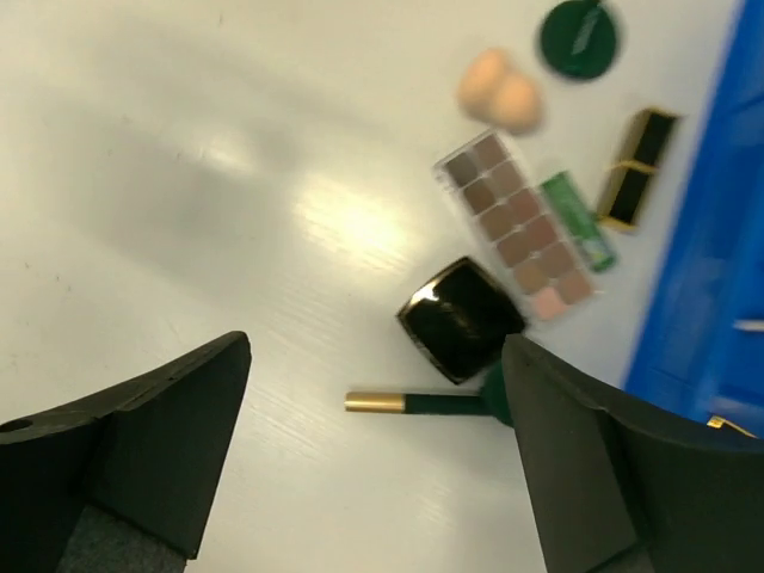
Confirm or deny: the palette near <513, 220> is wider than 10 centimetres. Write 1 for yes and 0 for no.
0
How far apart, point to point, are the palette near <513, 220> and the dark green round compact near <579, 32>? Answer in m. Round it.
0.13 metres
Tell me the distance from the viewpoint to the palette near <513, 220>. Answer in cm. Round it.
31 centimetres
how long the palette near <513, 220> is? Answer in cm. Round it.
13 centimetres
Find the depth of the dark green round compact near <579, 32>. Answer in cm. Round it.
30 centimetres
